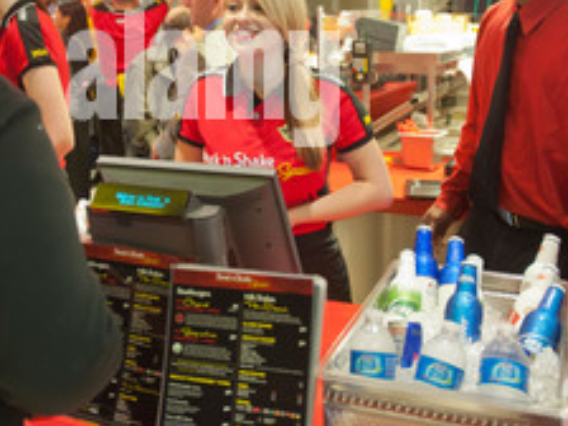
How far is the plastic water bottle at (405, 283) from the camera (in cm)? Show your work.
Opposite edges: (405, 249), (403, 316)
True size ≈ 12.7 cm
Size in pixels = √((405 - 403)² + (316 - 249)²) = 67 px
Focal length ≈ 770 px
Depth = focal length · true size / size in pixels = 770 · 12.7 / 67 = 146.0 cm
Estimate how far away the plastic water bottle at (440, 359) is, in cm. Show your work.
Opposite edges: (445, 320), (445, 389)
True size ≈ 10.8 cm
Size in pixels = 389 - 320 = 69 px
Depth = focal length · true size / size in pixels = 770 · 10.8 / 69 = 120.5 cm
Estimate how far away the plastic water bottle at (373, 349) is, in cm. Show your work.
Opposite edges: (374, 311), (374, 379)
True size ≈ 10.8 cm
Size in pixels = 379 - 311 = 68 px
Depth = focal length · true size / size in pixels = 770 · 10.8 / 68 = 122.3 cm
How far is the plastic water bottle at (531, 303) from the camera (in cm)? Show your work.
Opposite edges: (557, 269), (510, 323)
True size ≈ 13.8 cm
Size in pixels = √((557 - 510)² + (323 - 269)²) = 72 px
Depth = focal length · true size / size in pixels = 770 · 13.8 / 72 = 147.6 cm
